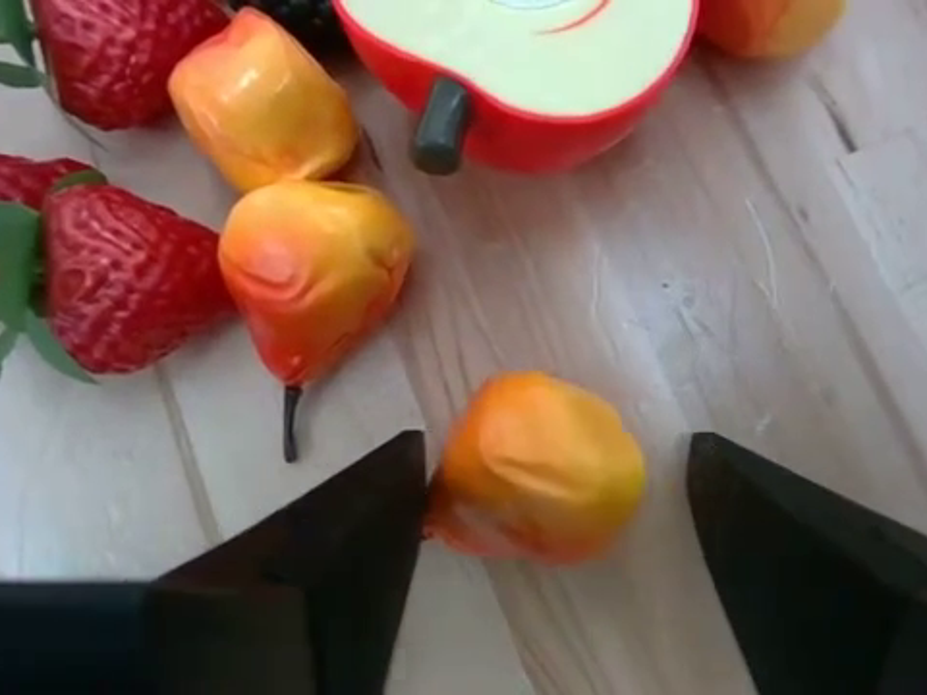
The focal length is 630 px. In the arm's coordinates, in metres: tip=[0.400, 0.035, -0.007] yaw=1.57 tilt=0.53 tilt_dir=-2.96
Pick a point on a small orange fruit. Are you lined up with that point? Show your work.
Small orange fruit: pixel (537, 470)
Spot straight below the gripper: (561, 457)
Error right in the image ≈ -0.003 m
Error up in the image ≈ -0.002 m
Image right, in the arm's axes = (cos(yaw), sin(yaw)) = (cos(1.57), sin(1.57)) = (0.001, 1.000)
Image up, in the arm's axes = (-sin(yaw), cos(yaw)) = (-1.000, 0.001)
Move = error right × image right + error up × image up = -0.003 × (0.001, 1.000) + (-0.002) × (-1.000, 0.001) = (0.002, -0.003) m
New position = tip + move = (0.400, 0.035) + (0.002, -0.003) = (0.402, 0.032) m
Length of the move = √(0.002² + (-0.003)²) = 0.004 m
Lined up (within 0.02 m)? 0.004 < 0.02, so yes
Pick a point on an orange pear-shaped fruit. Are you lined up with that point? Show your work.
Orange pear-shaped fruit: pixel (315, 271)
Spot straight below the gripper: (561, 457)
Error right in the image ≈ -0.037 m
Error up in the image ≈ 0.028 m
Image right, in the arm's axes = (cos(yaw), sin(yaw)) = (cos(1.57), sin(1.57)) = (0.001, 1.000)
Image up, in the arm's axes = (-sin(yaw), cos(yaw)) = (-1.000, 0.001)
Move = error right × image right + error up × image up = -0.037 × (0.001, 1.000) + 0.028 × (-1.000, 0.001) = (-0.028, -0.037) m
New position = tip + move = (0.400, 0.035) + (-0.028, -0.037) = (0.372, -0.002) m
Length of the move = √((-0.028)² + (-0.037)²) = 0.046 m
Lined up (within 0.02 m)? 0.046 ≥ 0.02, so no
